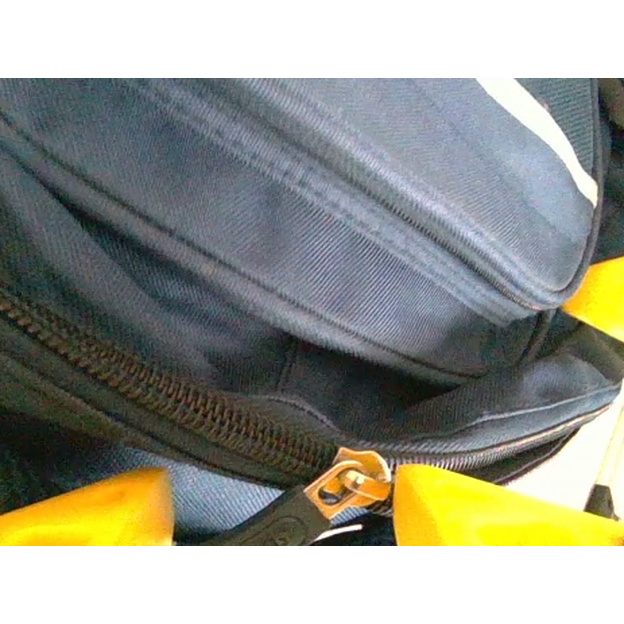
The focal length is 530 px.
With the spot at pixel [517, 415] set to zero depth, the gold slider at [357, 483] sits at -5 centimeters.
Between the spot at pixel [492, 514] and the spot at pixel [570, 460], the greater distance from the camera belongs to the spot at pixel [570, 460].
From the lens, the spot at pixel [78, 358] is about 8 centimeters away.
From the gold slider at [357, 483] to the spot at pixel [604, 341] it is 16 centimeters.
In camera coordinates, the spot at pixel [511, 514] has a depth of 7 centimeters.
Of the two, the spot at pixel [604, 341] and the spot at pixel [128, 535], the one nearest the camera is the spot at pixel [128, 535].
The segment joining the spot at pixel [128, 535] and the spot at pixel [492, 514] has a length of 5 centimeters.
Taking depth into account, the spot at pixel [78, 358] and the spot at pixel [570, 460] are 44 centimeters apart.
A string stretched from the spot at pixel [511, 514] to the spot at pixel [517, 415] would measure 8 centimeters.
